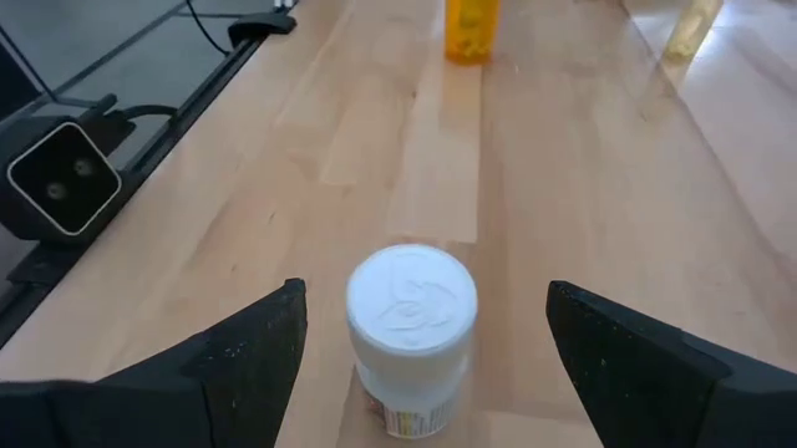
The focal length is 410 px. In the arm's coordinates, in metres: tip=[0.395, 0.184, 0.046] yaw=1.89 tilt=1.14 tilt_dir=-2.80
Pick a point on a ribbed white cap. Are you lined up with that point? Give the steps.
Ribbed white cap: at (411, 300)
Spot straight below the gripper: (435, 294)
Gap right in the picture ≈ -0.006 m
Gap up in the picture ≈ -0.006 m
Picture right, in the arm's axes = (cos(yaw), sin(yaw)) = (cos(1.89), sin(1.89)) = (-0.314, 0.949)
Picture up, in the arm's axes = (-sin(yaw), cos(yaw)) = (-0.949, -0.314)
Move = gap right × picture right + gap up × picture up = -0.006 × (-0.314, 0.949) + (-0.006) × (-0.949, -0.314) = (0.008, -0.004) m
New position = tip + move = (0.395, 0.184) + (0.008, -0.004) = (0.403, 0.180) m
Distance to move = √(0.008² + (-0.004)²) = 0.009 m
Lined up (within 0.02 m)? 0.009 < 0.02, so yes
